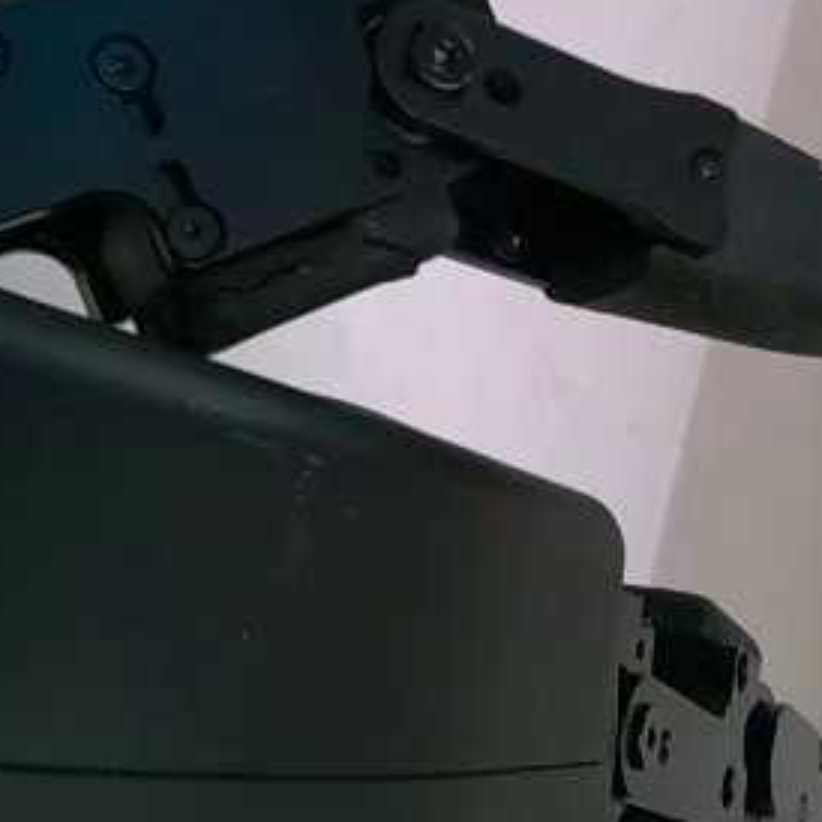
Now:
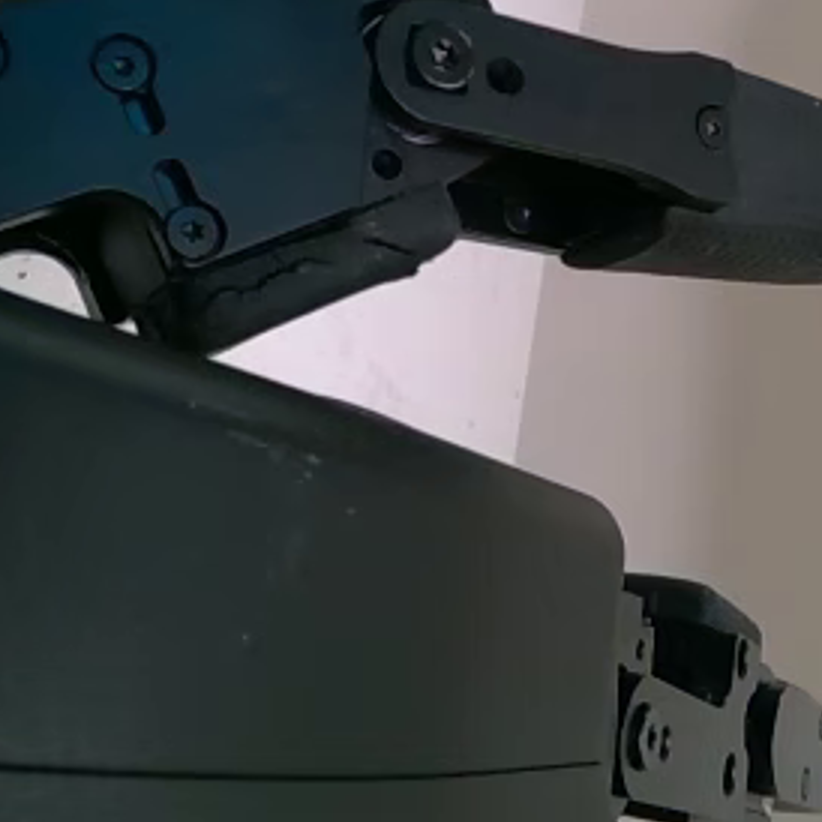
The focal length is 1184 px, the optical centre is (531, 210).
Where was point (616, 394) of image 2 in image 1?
[787, 439]
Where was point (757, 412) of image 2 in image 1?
out of view
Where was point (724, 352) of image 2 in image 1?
out of view
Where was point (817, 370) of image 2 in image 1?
out of view
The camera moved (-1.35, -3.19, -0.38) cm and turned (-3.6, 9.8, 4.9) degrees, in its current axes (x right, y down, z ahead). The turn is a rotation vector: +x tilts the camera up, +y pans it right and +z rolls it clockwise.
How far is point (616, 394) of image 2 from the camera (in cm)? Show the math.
In image 1: (787, 439)
Lens distortion: small
With the camera's turn undone = (787, 439) rotated by (3.6, -9.8, -4.9) degrees = (594, 345)
Shift in y = 345 - 394 = -49 px
Pixels from centre = 345 - 210 = 135 px
Depth = (focal length × move down - pixels from centre × move ahead) / shift = (1184 × (-3.19) - 135 × (-0.38)) / (-49) = (-3776.96 - (-51.3)) / (-49) = -3725.66 / (-49) = 76.0 cm
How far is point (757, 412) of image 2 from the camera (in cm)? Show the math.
In image 1: out of view, so can't triangulate
Depth ≈ 74.2 cm
